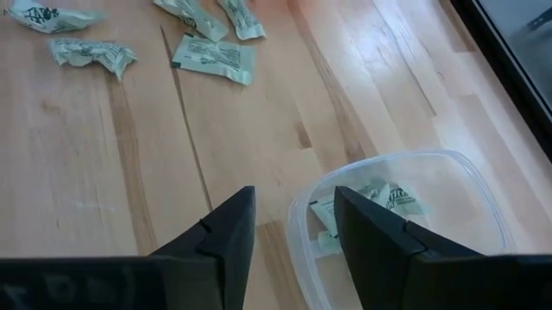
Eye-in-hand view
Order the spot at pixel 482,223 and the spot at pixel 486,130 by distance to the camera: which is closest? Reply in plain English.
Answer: Of the spot at pixel 482,223 and the spot at pixel 486,130, the one in front from the camera's view is the spot at pixel 482,223.
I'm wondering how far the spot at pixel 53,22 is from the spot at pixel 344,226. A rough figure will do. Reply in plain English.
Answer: The actual distance between the spot at pixel 344,226 and the spot at pixel 53,22 is close to 9 in.
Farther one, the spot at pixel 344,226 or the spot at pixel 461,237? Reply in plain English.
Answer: Out of the spot at pixel 344,226 and the spot at pixel 461,237, the one further from the camera is the spot at pixel 461,237.
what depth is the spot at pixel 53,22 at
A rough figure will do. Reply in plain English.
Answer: The spot at pixel 53,22 is at a depth of 7 in.
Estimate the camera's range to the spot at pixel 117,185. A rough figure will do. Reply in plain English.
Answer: Measured from the camera, the spot at pixel 117,185 is 7 in away.
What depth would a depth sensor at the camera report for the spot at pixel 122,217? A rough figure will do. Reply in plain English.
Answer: Measured from the camera, the spot at pixel 122,217 is 6 in away.
